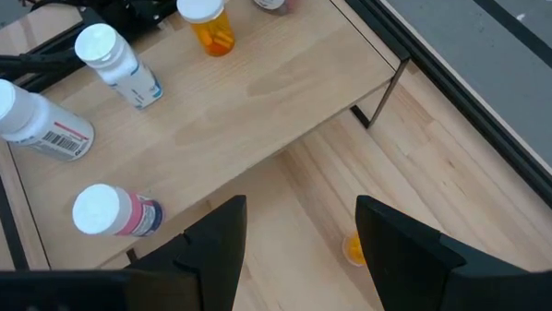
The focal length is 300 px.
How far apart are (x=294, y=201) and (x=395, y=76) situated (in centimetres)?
21.6

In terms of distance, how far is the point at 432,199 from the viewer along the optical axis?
0.417 metres

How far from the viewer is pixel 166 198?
0.306 meters

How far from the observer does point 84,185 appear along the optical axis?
0.317 meters

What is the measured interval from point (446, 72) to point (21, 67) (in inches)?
26.44

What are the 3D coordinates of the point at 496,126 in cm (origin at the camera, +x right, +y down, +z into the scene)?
(31.4, -4.1, 42.1)

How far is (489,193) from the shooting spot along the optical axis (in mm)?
411

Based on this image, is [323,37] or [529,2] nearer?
[323,37]

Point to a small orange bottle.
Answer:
(354,248)

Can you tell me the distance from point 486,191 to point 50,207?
541mm

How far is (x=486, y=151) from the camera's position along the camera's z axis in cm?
42.8

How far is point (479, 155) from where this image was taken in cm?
42.7

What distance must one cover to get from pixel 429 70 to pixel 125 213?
0.453 metres

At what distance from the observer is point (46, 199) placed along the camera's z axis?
0.316m

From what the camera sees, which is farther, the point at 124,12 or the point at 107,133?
the point at 124,12

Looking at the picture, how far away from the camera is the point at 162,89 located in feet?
1.105

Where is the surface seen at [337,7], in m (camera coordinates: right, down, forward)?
(0.073, -0.175, 0.353)
